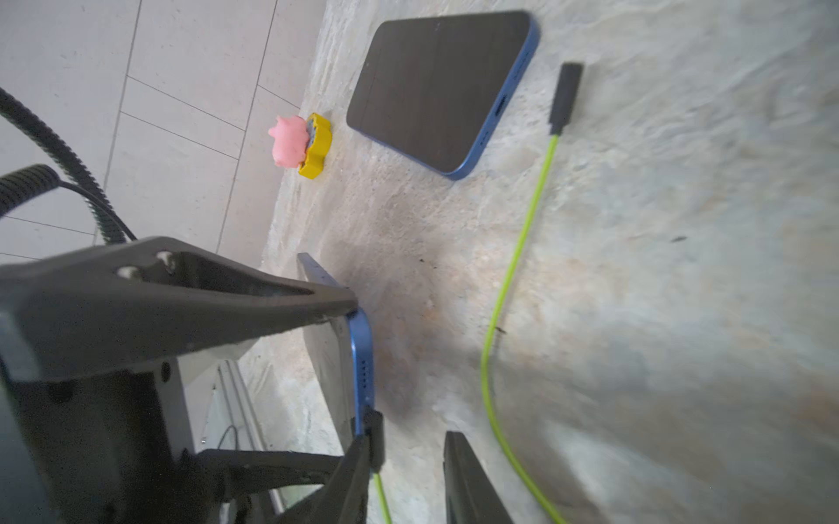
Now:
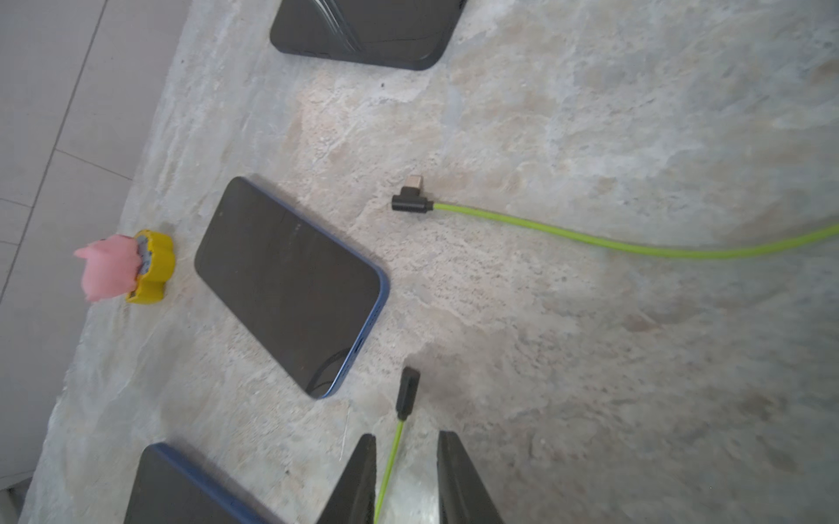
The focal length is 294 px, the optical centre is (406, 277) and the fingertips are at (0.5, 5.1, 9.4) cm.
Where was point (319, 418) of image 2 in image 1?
[453, 202]
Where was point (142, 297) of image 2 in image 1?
[309, 166]
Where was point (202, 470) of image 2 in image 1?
[349, 283]
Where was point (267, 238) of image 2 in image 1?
[407, 58]
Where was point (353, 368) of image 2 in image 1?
[493, 138]
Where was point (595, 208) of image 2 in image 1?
out of view
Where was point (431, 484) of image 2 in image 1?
[592, 213]
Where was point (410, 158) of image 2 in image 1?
out of view
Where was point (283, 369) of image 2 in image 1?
[420, 165]
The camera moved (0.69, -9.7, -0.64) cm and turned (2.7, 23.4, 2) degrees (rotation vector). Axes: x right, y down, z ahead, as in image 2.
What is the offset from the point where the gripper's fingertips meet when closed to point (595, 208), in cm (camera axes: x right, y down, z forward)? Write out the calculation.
In image 1: out of view, so can't triangulate
Depth by eye ≈ 11.6 cm
Right of the camera ≈ 7.5 cm
Down from the camera ≈ -2.5 cm
From the fingertips = (right, down, depth) - fingertips = (7.5, -2.5, 11.6) - (0.5, 5.1, 9.4) = (7.0, -7.6, 2.2) cm
Would closing now pinch that exact spot? no
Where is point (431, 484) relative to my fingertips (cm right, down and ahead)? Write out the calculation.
In image 1: (592, 213)
Lens distortion: small
With the camera's turn undone = (592, 213) rotated by (-2.7, -23.4, -2) degrees = (450, 232)
Parallax in y = 232 - 484 = -252 px
Pixels from centre = 232 - 277 = -45 px
Depth = (focal length × move down - pixels from centre × move ahead) / parallax = (294 × (-9.7) - (-45) × (-0.64)) / (-252) = (-2851.8 - 28.8) / (-252) = -2880.6 / (-252) = 11.4 cm
Right of the camera ≈ 1.0 cm
Down from the camera ≈ 7.5 cm
From the fingertips = (right, down, depth) - fingertips = (1.0, 7.5, 11.4) - (0.5, 5.1, 9.4) = (0.5, 2.4, 2.0) cm
Would closing now pinch that exact spot? no
